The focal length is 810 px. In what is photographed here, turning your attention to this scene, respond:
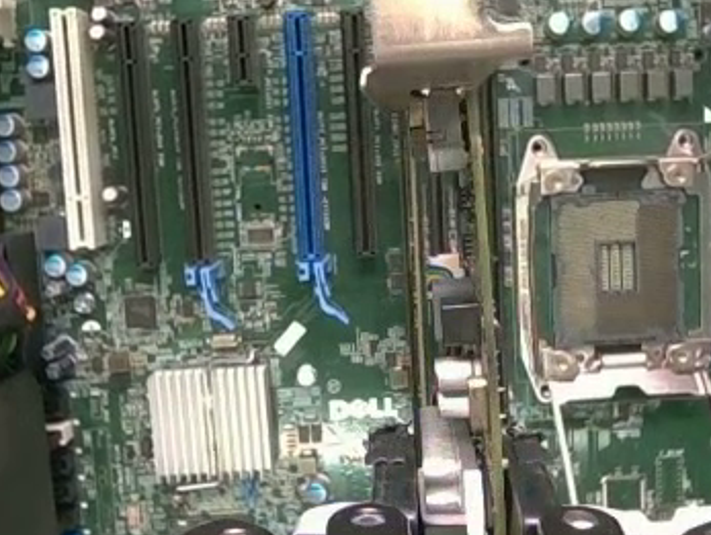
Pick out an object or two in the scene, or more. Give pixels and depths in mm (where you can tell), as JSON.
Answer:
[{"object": "gpu", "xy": [445, 226], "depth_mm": 300}, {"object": "CPU socket", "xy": [615, 255], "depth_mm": 302}, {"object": "silvery bracket", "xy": [441, 21]}]

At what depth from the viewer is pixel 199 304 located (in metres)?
0.31

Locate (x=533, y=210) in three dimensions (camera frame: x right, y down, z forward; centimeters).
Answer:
(6.7, -2.2, 30.1)

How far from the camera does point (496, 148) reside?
0.30 meters

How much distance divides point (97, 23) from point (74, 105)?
1.23 inches

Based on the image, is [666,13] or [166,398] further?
[166,398]

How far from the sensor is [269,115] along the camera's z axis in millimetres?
300

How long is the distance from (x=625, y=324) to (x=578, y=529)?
209 mm

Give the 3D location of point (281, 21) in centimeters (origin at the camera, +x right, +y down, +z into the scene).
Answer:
(-2.7, -9.1, 29.4)

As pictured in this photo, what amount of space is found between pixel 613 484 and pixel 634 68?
162 mm

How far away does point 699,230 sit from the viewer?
30.1cm

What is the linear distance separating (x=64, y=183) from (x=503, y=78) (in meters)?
0.16

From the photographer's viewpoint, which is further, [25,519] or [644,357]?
[644,357]

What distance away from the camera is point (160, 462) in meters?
0.31

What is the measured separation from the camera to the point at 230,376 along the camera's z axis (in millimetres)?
309

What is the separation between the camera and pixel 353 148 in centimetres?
29.8

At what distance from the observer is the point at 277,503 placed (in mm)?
322
